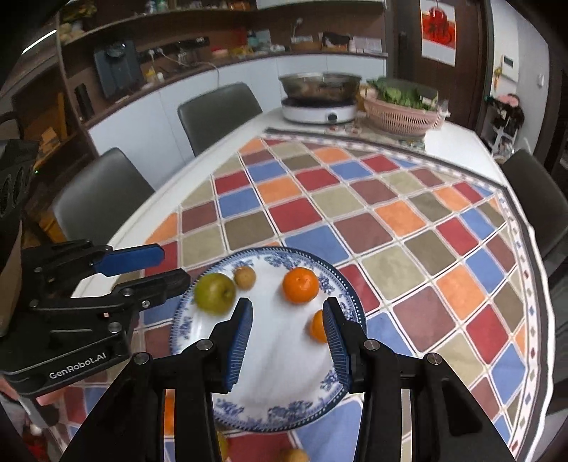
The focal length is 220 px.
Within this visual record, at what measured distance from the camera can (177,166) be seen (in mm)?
977

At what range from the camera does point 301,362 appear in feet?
0.65

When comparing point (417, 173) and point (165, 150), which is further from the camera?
point (165, 150)

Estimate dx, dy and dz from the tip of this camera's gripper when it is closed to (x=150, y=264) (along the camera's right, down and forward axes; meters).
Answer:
(-0.107, -0.022, 0.016)

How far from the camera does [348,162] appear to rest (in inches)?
16.86

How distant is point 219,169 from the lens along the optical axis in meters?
0.46

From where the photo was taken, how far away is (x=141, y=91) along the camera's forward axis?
62.3cm

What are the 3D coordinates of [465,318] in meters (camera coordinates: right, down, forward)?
(0.223, 0.092, 0.195)

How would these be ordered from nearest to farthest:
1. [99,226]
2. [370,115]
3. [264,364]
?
[264,364]
[370,115]
[99,226]

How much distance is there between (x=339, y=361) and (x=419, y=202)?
0.35 m

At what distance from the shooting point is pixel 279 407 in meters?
0.17

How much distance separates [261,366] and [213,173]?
407 millimetres

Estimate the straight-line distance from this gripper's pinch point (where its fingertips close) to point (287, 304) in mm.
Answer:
115

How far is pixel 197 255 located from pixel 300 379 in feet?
0.73

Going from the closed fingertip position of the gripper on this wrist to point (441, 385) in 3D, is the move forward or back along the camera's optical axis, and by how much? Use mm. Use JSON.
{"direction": "back", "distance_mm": 80}

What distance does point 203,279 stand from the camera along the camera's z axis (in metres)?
0.22

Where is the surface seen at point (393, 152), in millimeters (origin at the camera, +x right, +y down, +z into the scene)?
(255, -221, 448)

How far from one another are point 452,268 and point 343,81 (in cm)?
51.9

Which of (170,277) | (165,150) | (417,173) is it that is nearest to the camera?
(170,277)

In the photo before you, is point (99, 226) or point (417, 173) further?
point (99, 226)

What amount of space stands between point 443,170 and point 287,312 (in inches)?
18.72

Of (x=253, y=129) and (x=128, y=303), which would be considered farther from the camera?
(x=253, y=129)

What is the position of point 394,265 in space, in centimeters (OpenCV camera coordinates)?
(14.0, 2.6, 26.0)

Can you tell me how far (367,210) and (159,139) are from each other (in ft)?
3.24

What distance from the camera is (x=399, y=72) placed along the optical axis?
1.31 metres

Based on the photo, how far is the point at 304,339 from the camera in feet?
0.70

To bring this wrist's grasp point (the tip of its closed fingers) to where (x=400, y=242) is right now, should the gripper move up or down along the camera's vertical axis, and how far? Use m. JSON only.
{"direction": "up", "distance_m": 0.041}
